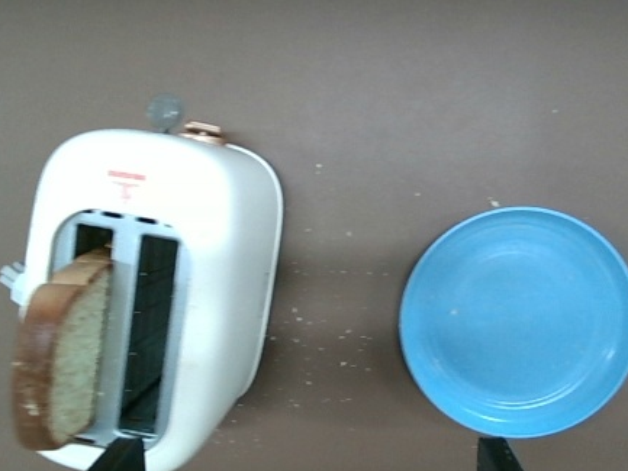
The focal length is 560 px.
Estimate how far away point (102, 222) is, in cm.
34.3
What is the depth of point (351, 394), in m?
0.509
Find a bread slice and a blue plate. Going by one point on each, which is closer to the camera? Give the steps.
Bread slice: pixel (58, 349), depth ≈ 29.3 cm
Blue plate: pixel (519, 321), depth ≈ 48.8 cm
Depths: 29.3 < 48.8
Answer: bread slice
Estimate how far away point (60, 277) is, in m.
0.312
